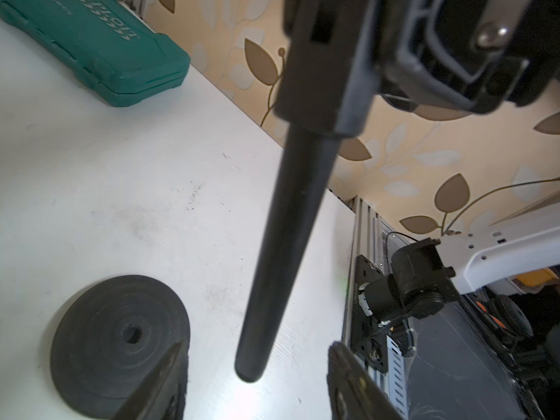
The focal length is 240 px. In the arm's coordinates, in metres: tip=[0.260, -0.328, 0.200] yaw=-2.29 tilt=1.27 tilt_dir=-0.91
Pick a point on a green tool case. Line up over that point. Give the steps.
Green tool case: at (91, 44)
Spot straight below the gripper: (150, 412)
Gap right in the picture ~ -0.201 m
Gap up in the picture ~ 0.360 m
Picture right, in the arm's axes = (cos(yaw), sin(yaw)) = (cos(-2.29), sin(-2.29)) = (-0.659, -0.752)
Picture up, in the arm's axes = (-sin(yaw), cos(yaw)) = (0.752, -0.659)
Move = gap right * picture right + gap up * picture up = -0.201 * (-0.659, -0.752) + 0.360 * (0.752, -0.659) = (0.403, -0.086) m
Target = tip + move = (0.260, -0.328) + (0.403, -0.086) = (0.663, -0.414) m
Length of the move = sqrt(0.403**2 + (-0.086)**2) = 0.412 m
Lined up to begin with (within 0.02 m)? 0.412 >= 0.02, so no
